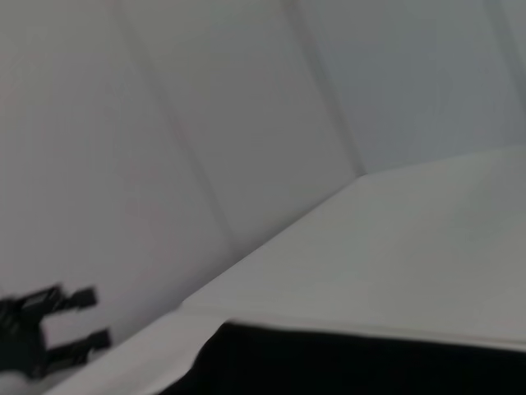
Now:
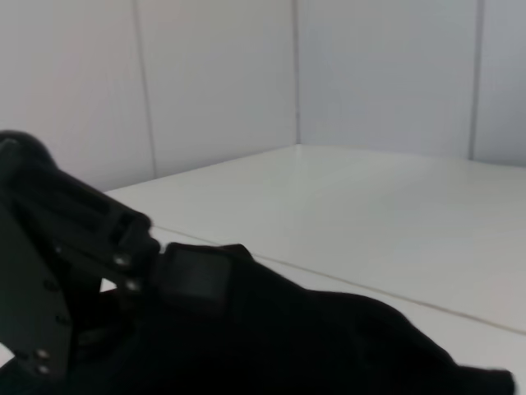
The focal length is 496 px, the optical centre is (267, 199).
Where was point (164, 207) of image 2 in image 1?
[254, 293]
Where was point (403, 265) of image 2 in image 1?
[500, 300]
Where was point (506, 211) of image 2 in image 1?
out of view
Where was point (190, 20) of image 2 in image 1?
[225, 107]
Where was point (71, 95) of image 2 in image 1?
[144, 214]
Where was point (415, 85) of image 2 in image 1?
[459, 85]
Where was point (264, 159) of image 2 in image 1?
[334, 204]
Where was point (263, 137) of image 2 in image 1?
[327, 181]
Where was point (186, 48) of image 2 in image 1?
[229, 132]
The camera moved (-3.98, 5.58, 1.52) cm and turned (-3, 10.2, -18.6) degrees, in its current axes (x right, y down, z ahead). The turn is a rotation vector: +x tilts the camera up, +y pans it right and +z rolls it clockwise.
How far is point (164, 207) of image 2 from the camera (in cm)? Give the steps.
In image 1: (254, 293)
Lens distortion: small
Without the rotation = (254, 293) rotated by (3, -10.2, 18.6) degrees = (140, 245)
Parallax in y = 245 - 207 = 38 px
Pixels from centre = 245 - 199 = 46 px
Depth = (focal length · move down - pixels from centre · move ahead) / parallax = (496 · 5.58 - 46 · 1.52) / 38 = (2767.68 - 69.92) / 38 = 2697.76 / 38 = 71.0 cm
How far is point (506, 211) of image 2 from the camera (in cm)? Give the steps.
In image 1: out of view, so can't triangulate
Depth ≈ 65.0 cm
